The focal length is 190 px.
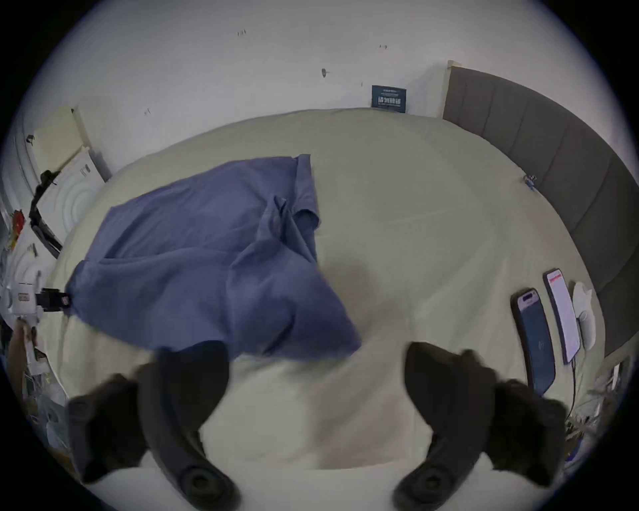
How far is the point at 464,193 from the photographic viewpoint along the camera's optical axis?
0.841ft

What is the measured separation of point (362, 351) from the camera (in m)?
0.147

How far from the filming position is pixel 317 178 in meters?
0.297

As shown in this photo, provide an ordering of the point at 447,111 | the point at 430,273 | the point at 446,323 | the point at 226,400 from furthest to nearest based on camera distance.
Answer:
the point at 447,111
the point at 430,273
the point at 446,323
the point at 226,400

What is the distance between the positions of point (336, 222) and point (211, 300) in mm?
185

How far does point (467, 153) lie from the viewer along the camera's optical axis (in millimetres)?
343

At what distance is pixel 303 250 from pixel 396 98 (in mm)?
960

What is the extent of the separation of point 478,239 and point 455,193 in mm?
101

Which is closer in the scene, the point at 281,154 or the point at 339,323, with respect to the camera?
the point at 339,323

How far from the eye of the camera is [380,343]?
15.0 centimetres

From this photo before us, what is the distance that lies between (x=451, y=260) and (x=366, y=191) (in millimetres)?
154

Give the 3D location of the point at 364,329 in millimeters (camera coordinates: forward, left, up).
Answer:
(158, -41, -66)

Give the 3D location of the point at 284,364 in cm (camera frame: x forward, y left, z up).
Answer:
(14.7, 3.1, -9.5)

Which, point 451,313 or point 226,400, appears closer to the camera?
point 226,400

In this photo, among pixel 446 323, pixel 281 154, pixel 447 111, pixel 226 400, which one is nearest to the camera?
pixel 226 400

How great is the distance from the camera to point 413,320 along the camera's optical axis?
15.8 cm

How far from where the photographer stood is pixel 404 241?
0.688 ft

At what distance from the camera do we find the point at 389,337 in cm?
15.2

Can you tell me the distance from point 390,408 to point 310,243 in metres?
0.185

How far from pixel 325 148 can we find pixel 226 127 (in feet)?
2.068

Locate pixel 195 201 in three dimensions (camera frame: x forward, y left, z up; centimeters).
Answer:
(28.4, 22.2, 9.8)

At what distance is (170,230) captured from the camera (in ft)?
0.824

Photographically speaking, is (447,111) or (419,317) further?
(447,111)
